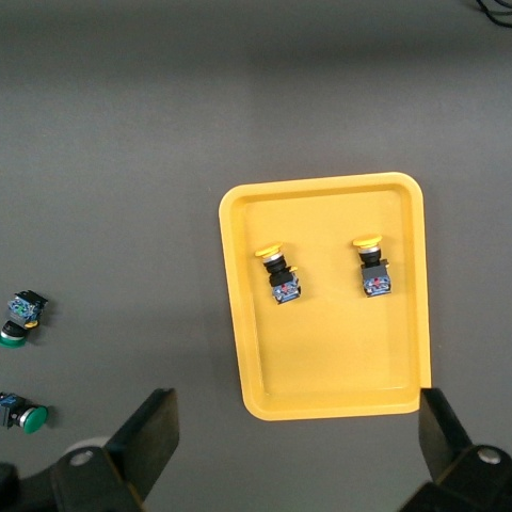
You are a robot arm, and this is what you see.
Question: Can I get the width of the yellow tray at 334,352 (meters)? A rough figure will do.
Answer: Around 0.27m, I'd say.

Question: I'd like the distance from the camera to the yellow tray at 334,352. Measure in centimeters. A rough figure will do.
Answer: Approximately 60cm.

